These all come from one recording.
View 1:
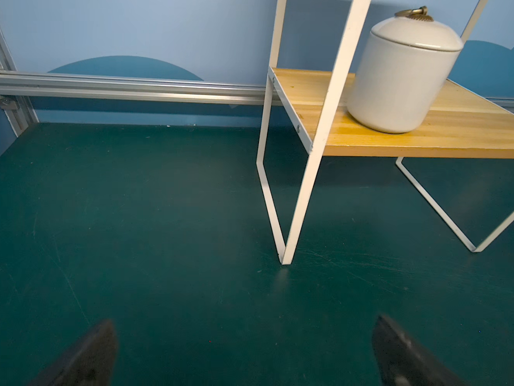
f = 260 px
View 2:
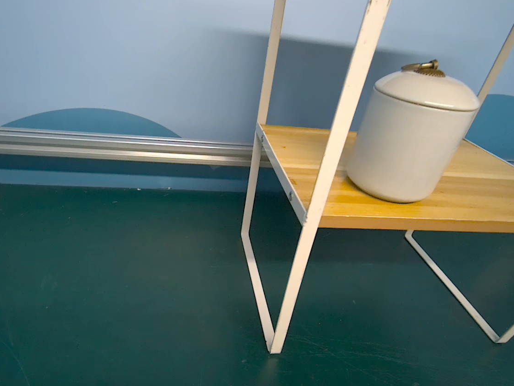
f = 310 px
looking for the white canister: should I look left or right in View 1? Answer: Right.
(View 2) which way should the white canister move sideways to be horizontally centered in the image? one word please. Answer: Left.
